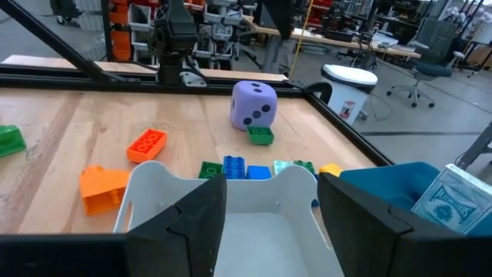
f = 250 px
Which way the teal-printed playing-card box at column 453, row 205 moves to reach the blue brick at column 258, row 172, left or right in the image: left.
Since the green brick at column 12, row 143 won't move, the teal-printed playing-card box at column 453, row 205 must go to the left in the image to meet it.
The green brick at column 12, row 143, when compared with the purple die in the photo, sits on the left.
